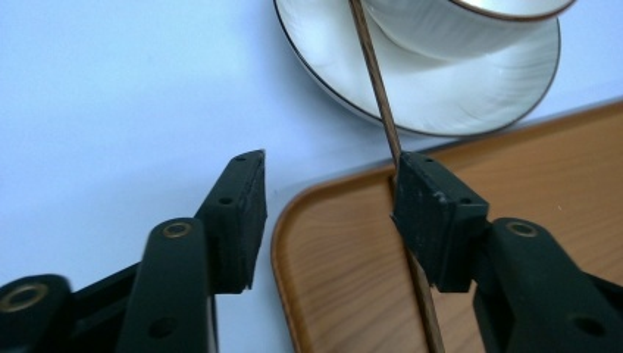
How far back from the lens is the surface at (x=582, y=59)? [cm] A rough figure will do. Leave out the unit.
24
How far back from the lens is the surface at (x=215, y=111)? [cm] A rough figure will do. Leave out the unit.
18
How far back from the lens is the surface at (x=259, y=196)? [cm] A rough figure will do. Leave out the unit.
10
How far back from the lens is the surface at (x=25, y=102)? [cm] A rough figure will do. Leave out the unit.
16
